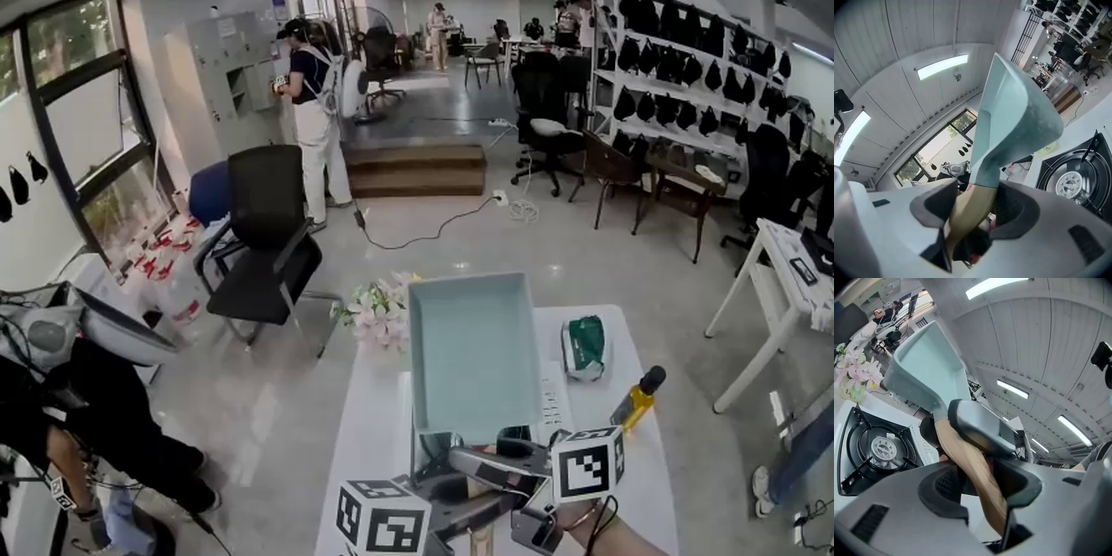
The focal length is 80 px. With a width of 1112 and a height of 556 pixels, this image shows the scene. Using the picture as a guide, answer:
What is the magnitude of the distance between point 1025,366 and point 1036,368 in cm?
30.7

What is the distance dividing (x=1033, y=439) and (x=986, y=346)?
5303 millimetres

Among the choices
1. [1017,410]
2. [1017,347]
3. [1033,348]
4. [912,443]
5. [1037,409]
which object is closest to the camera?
[912,443]

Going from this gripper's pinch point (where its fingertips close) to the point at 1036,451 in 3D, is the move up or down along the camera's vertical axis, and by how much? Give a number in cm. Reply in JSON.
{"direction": "down", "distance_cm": 228.3}

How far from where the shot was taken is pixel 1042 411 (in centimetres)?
238.9

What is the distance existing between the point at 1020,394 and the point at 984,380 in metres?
2.340

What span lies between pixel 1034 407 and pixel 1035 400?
0.386 metres

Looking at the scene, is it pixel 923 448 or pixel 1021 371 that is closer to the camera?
pixel 923 448

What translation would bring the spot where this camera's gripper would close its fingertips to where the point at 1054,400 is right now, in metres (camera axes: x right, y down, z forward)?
(2.059, -0.504, 1.414)

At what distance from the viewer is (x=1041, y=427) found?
9.932ft

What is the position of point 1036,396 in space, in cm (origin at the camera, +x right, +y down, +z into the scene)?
(198.9, -65.1, 212.4)

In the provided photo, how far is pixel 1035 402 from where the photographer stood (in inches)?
92.90

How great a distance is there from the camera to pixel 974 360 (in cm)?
311.0

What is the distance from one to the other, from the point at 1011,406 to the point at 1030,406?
119.5 centimetres

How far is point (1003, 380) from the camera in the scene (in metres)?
2.804

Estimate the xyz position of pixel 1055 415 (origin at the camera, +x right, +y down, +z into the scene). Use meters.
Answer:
(2.651, -0.051, 1.927)

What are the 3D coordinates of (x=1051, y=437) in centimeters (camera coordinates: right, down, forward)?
(362.1, 95.9, 285.4)

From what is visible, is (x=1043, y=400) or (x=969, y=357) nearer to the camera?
(x=1043, y=400)

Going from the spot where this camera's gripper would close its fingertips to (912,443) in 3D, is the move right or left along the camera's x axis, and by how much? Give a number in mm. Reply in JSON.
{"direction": "left", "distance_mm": 228}

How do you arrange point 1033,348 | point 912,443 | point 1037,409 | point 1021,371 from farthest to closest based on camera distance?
point 1037,409 > point 1021,371 > point 1033,348 > point 912,443

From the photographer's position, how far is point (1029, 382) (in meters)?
1.929

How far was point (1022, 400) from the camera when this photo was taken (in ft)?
9.289

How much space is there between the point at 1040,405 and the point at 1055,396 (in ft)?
2.741

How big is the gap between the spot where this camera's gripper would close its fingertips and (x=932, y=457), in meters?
0.257

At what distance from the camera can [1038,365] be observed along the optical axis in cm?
138.9

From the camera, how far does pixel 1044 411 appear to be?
90.23 inches
